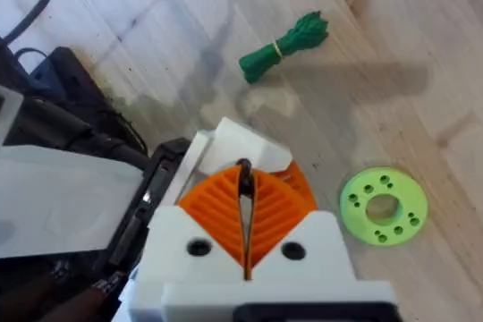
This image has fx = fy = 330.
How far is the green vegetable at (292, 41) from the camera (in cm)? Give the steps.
Real span ~ 9.7 cm
Edge pixels: (243, 71), (326, 21)
Apparent span = sqrt((326 - 243)**2 + (71 - 21)**2) = 97 px
Depth = focal length * real span / apparent span = 330 * 9.7 / 97 = 33.0 cm
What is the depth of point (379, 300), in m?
0.091
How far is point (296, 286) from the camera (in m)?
0.097
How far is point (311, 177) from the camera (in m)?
0.385
